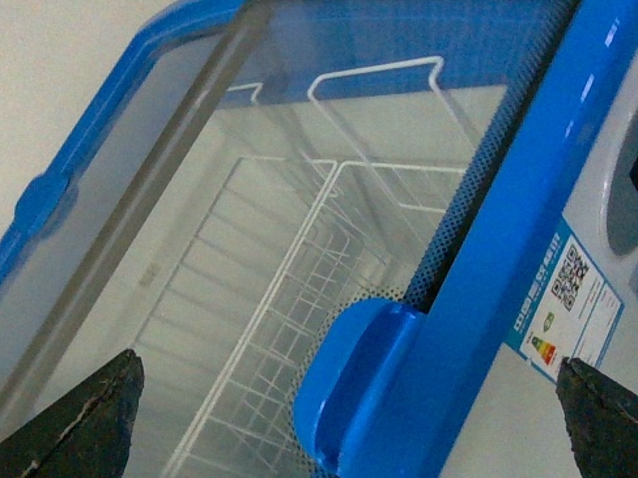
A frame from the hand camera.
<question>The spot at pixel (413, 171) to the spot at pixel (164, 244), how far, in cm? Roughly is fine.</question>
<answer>Approximately 37 centimetres.</answer>
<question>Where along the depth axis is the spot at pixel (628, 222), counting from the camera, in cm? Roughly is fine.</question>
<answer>Approximately 29 centimetres.</answer>
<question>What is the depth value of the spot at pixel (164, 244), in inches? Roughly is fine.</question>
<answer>Approximately 27 inches.</answer>
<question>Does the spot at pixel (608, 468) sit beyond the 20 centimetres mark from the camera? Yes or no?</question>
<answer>No.</answer>
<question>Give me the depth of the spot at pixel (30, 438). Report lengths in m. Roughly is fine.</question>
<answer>Approximately 0.07 metres.</answer>
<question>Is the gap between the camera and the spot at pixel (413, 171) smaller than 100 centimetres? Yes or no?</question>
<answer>Yes.</answer>
